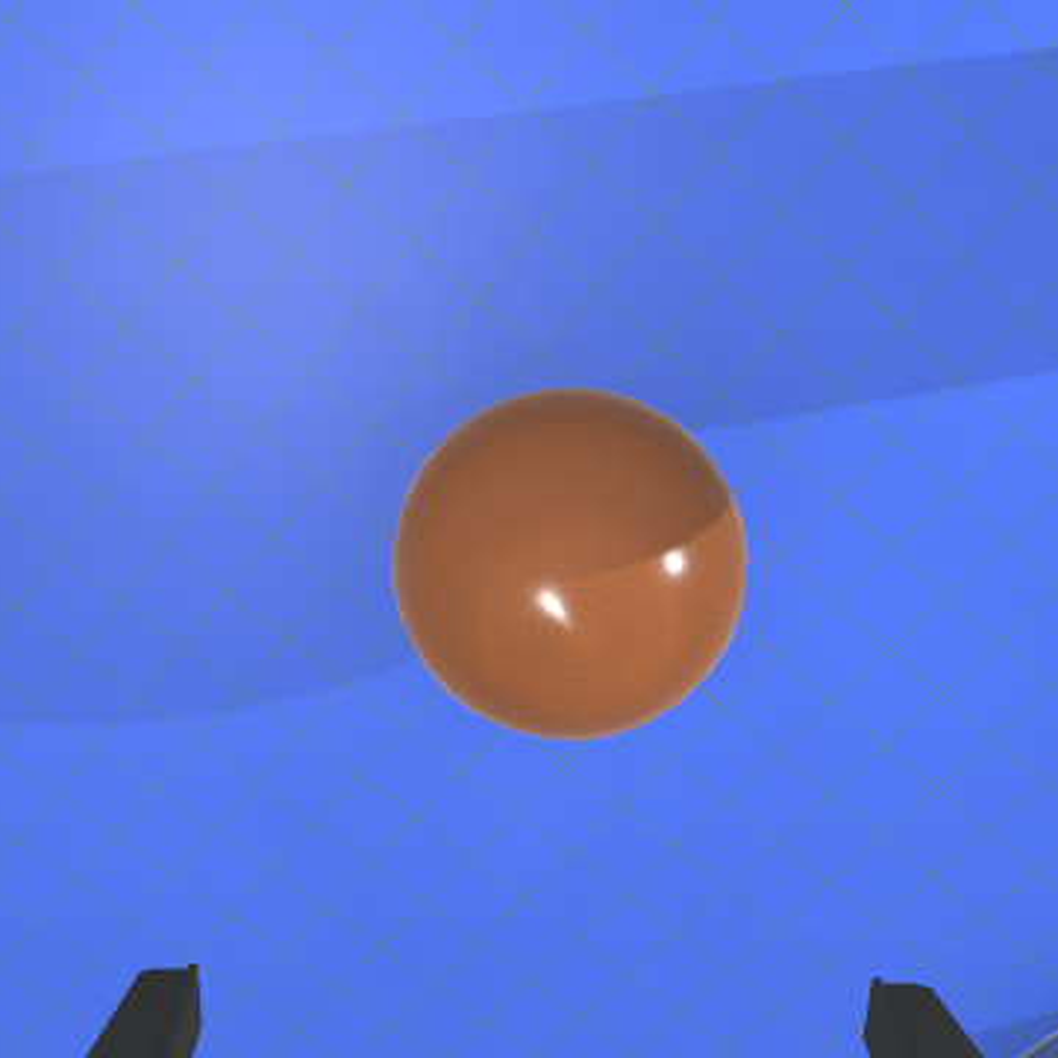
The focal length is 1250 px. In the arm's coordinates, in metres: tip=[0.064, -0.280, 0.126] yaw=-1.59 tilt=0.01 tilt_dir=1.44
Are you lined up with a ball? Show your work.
Ball: pixel (568, 562)
Where the gripper would land: (516, 658)
Offset right in the image ~ 0.008 m
Offset up in the image ~ 0.017 m
Image right, in the arm's axes = (cos(yaw), sin(yaw)) = (cos(-1.59), sin(-1.59)) = (-0.019, -1.000)
Image up, in the arm's axes = (-sin(yaw), cos(yaw)) = (1.000, -0.019)
Move = offset right * image right + offset up * image up = 0.008 * (-0.019, -1.000) + 0.017 * (1.000, -0.019) = (0.017, -0.008) m
Goal = tip + move = (0.064, -0.280) + (0.017, -0.008) = (0.081, -0.288) m
Distance to move = sqrt(0.017**2 + (-0.008)**2) = 0.019 m
Lined up (within 0.02 m)? 0.019 < 0.02, so yes
